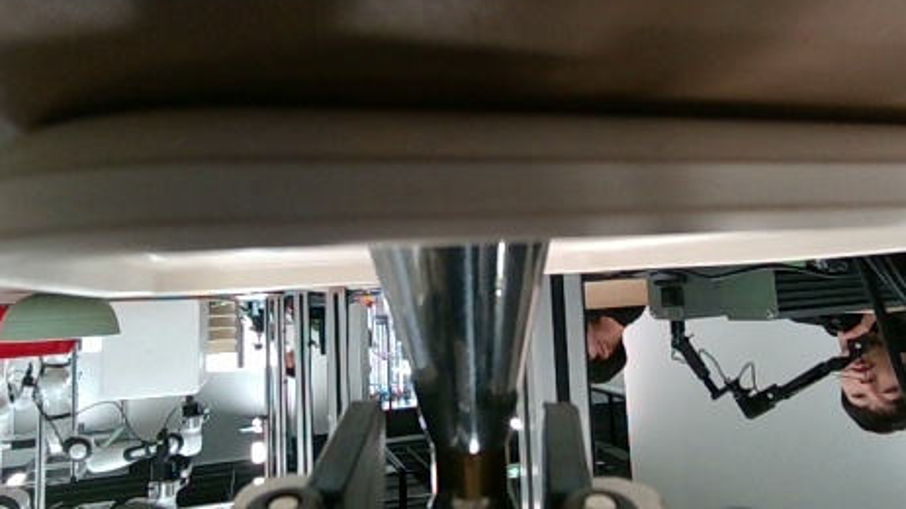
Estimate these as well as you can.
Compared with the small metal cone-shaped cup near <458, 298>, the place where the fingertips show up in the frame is lower.
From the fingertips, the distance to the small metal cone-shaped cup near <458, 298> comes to 62 millimetres.
